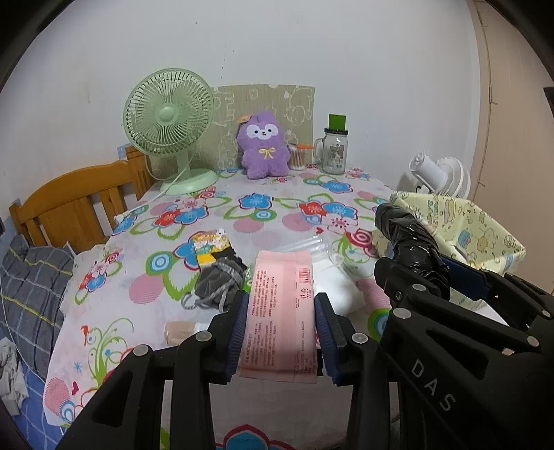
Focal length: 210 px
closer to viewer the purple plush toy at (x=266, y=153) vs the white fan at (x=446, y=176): The purple plush toy.
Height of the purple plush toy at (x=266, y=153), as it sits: 16.3 cm.
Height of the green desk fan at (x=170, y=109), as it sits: 30.6 cm.
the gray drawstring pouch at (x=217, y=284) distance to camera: 21.3 cm.
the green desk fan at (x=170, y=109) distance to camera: 34.9 cm.
